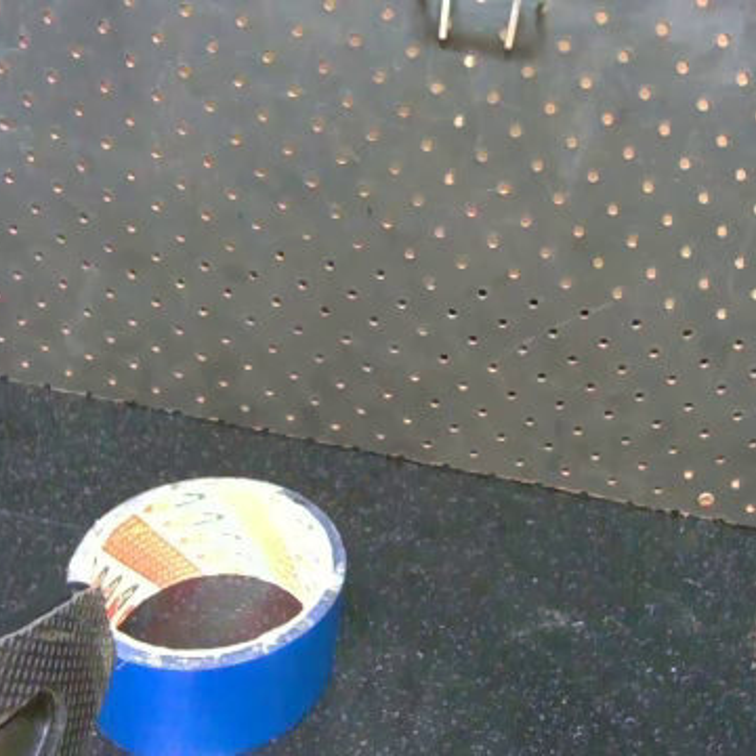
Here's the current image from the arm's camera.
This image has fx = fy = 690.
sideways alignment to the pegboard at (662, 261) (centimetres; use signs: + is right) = 10.4
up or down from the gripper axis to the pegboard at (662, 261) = down
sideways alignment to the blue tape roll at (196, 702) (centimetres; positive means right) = -7.5
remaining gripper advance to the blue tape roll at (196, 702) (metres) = 0.065
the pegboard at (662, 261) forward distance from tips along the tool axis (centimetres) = 24.2
